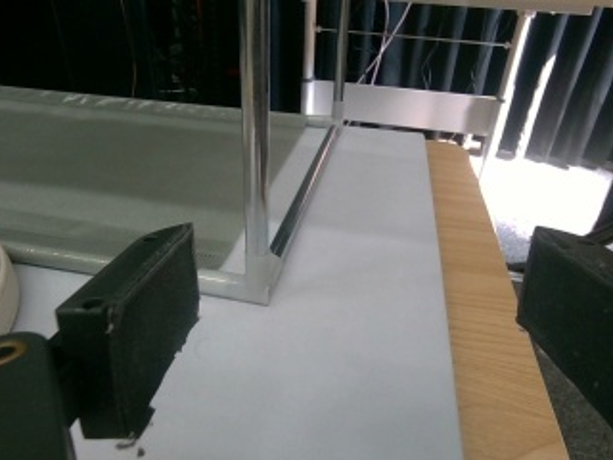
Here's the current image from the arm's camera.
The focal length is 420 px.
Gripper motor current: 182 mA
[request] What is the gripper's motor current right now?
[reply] The gripper's motor current is 182 mA.
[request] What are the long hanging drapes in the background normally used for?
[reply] Blocking light or giving privacy
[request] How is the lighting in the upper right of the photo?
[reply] Bright and overexposed in places
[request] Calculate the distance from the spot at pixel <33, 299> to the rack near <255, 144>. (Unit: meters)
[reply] about 0.126 m
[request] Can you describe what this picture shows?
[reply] A dark gripper's jaws are seen above a pale surface with a wooden edge, next to a metal-framed structure, with dark curtains behind.
